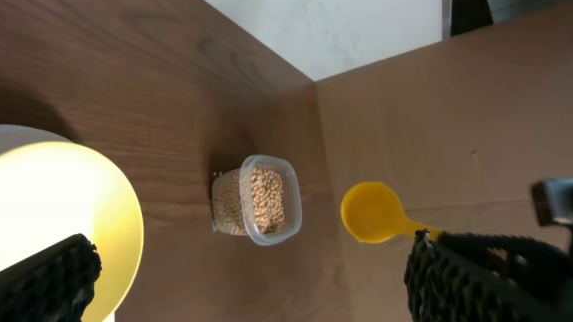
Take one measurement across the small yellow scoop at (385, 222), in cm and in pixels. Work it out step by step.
True size ≈ 5.4 cm
Edge pixels: (369, 242), (401, 204)
Size in the image = sqrt((401 - 369)^2 + (242 - 204)^2) = 50 px
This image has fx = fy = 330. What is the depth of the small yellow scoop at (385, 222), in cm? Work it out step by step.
Distance = focal length * true size / size in the image = 330 * 5.4 / 50 = 35.6 cm
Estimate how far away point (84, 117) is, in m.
0.311
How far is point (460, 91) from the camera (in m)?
0.771
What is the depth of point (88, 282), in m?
0.094
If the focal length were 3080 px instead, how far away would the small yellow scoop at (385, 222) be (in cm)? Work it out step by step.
Distance = focal length * true size / size in the image = 3080 * 5.4 / 50 = 332.6 cm
